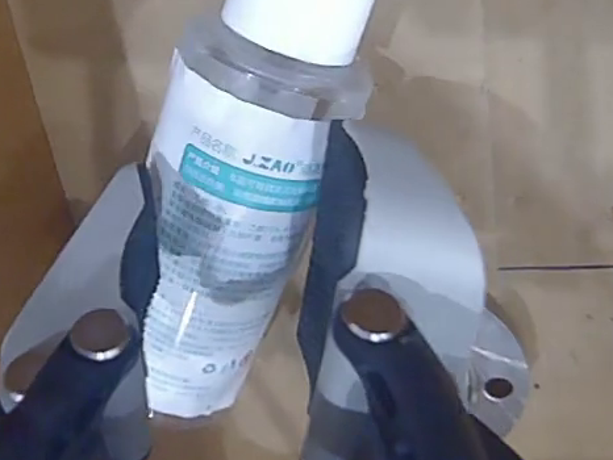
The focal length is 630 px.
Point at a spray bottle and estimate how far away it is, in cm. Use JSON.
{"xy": [263, 75], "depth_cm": 11.3}
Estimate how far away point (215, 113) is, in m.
0.116
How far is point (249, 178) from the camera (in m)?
0.119
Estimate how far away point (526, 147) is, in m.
0.135
